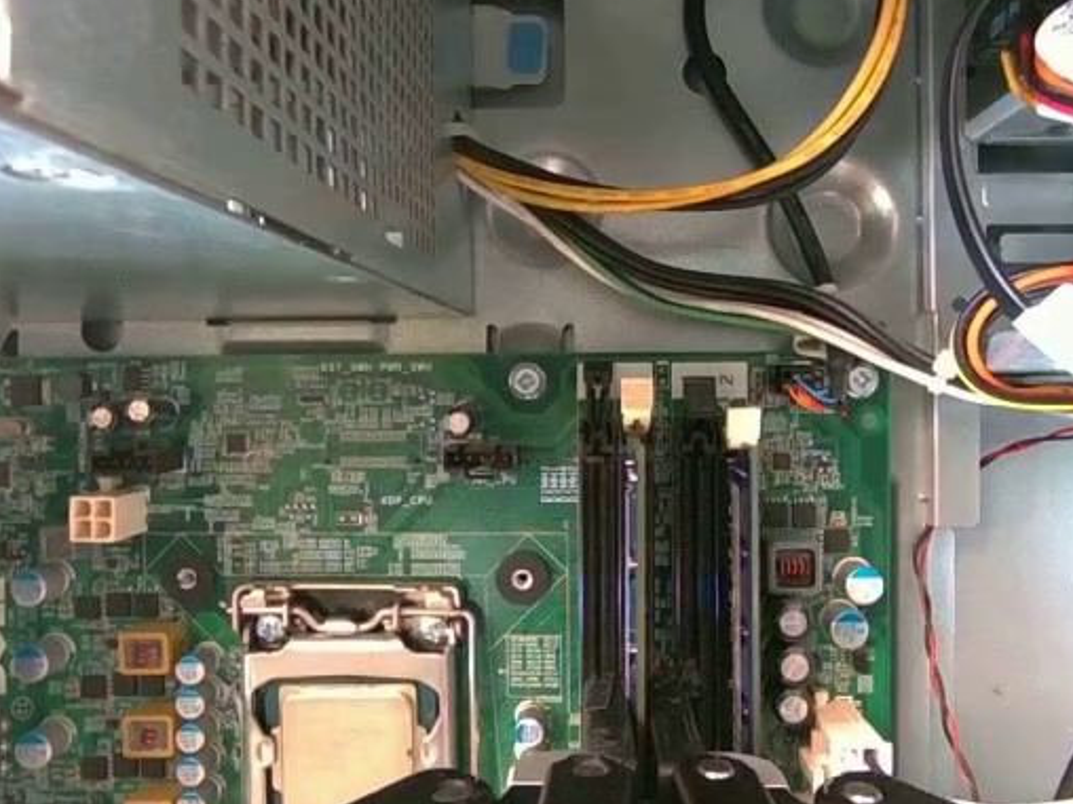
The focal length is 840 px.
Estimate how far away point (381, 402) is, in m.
0.185
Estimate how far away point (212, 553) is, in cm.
18.6
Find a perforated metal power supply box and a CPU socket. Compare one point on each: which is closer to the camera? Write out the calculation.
Perforated metal power supply box: at (231, 55), depth ≈ 7.0 cm
CPU socket: at (345, 712), depth ≈ 17.9 cm
Compare the depths: 7.0 < 17.9
Closer to the camera: perforated metal power supply box
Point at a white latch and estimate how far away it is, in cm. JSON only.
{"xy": [630, 383], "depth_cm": 16.6}
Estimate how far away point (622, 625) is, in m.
0.166
